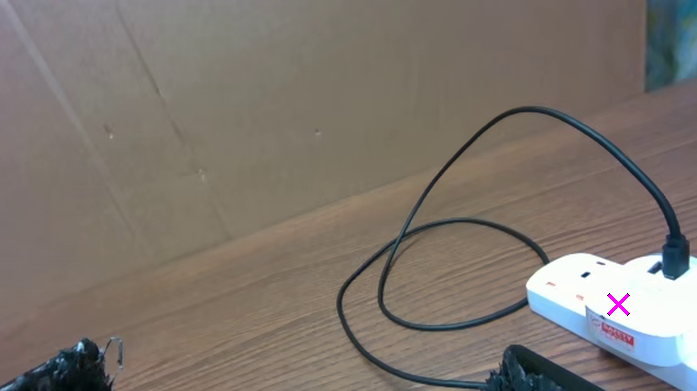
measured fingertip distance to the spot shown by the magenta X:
230 mm
